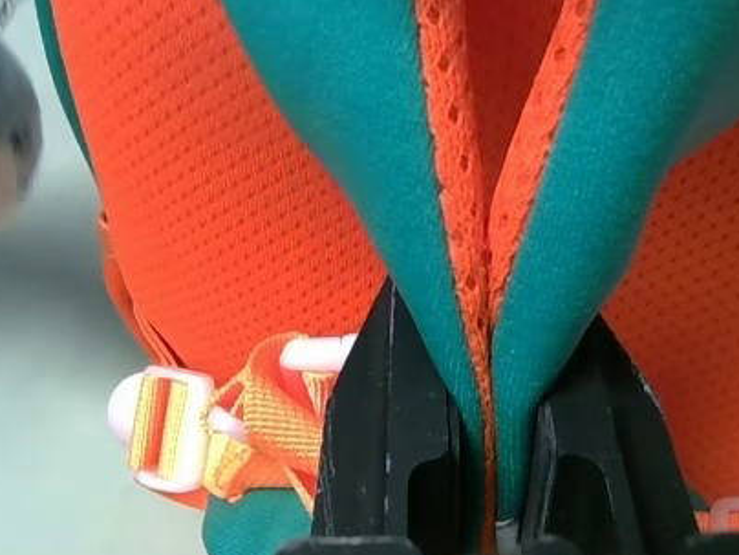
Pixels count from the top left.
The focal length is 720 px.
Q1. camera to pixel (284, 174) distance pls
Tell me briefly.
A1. The z-distance from the camera to pixel (284, 174) is 133 mm.

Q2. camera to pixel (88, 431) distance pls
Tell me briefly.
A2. The z-distance from the camera to pixel (88, 431) is 285 mm.

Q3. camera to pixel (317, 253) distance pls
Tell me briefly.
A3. The z-distance from the camera to pixel (317, 253) is 144 mm.

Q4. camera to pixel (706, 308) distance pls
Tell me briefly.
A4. The z-distance from the camera to pixel (706, 308) is 141 mm.

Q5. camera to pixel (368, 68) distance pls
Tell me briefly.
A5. The z-distance from the camera to pixel (368, 68) is 80 mm.

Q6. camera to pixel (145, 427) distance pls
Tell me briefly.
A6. The z-distance from the camera to pixel (145, 427) is 197 mm.

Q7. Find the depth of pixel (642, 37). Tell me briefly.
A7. The camera is separated from pixel (642, 37) by 73 mm.

